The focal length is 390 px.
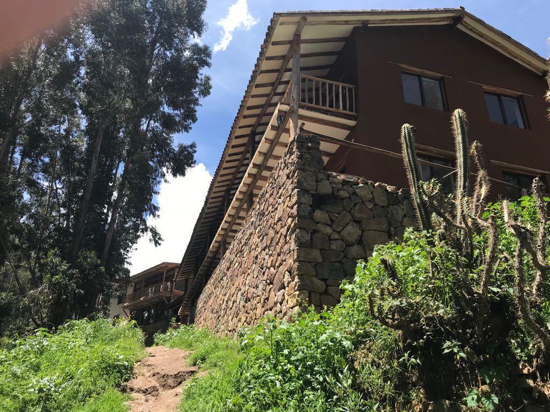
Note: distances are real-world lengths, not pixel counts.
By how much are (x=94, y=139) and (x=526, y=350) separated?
81.6 feet

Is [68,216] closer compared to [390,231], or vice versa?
[390,231]

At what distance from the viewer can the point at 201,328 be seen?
12477 millimetres

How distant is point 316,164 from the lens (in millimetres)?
6909

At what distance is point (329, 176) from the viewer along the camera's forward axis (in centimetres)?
697

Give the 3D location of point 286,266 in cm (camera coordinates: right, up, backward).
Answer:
(19, -99, -643)

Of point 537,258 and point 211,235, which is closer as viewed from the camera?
point 537,258

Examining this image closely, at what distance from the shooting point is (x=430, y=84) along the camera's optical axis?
11184mm

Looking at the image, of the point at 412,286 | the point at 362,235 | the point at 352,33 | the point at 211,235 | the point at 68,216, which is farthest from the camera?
the point at 68,216

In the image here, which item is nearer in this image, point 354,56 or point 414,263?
point 414,263

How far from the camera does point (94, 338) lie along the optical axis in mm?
9606

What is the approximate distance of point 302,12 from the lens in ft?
29.4

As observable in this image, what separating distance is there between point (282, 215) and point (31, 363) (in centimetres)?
496

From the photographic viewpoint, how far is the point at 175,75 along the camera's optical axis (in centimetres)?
2484

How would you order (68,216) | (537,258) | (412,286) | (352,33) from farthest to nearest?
(68,216)
(352,33)
(412,286)
(537,258)

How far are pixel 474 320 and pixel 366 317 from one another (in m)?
1.12

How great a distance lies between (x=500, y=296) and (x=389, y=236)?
354cm

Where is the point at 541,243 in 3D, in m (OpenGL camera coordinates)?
(2.04, -0.29, -3.03)

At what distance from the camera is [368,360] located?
3833 millimetres

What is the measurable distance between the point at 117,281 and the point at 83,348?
49.0 feet

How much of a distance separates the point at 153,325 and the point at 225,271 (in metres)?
22.3

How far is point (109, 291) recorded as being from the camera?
20405mm

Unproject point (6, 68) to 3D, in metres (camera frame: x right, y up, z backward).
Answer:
(-12.77, 6.55, -18.64)
